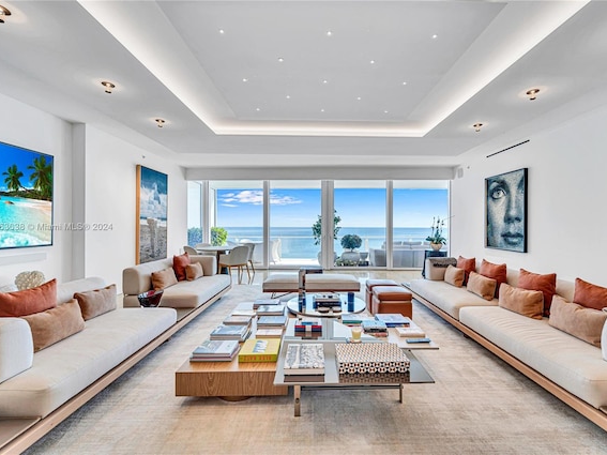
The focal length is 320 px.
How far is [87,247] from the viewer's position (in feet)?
16.7

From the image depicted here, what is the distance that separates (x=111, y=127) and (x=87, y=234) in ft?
5.80

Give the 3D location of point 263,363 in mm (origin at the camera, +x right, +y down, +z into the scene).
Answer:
(-287, 1005, 2364)

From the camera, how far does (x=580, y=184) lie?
14.2 ft

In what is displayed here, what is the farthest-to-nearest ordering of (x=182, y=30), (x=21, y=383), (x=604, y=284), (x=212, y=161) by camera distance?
(x=212, y=161)
(x=604, y=284)
(x=182, y=30)
(x=21, y=383)

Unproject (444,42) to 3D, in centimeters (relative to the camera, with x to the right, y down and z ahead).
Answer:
(127, -166, 279)

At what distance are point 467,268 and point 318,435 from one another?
3.54 m

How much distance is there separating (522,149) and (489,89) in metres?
3.05

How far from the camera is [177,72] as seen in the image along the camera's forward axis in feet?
11.5

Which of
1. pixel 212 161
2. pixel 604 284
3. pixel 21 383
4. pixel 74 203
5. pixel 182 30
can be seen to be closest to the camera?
pixel 21 383

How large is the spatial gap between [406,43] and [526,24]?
0.94m

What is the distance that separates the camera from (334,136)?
5387 mm

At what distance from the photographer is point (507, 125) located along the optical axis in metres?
4.54

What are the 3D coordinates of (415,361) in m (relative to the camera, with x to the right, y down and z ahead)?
(0.84, 0.99, 2.31)

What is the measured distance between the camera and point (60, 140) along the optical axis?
4.91 metres

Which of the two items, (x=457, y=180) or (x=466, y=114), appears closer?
(x=466, y=114)

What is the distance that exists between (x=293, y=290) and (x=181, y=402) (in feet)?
9.86

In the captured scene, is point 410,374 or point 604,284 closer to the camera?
point 410,374

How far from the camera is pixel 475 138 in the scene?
208 inches

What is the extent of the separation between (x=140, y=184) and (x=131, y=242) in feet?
3.92

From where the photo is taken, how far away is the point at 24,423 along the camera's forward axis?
1.78m

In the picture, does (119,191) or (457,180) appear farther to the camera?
(457,180)

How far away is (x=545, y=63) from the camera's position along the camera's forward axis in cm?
276
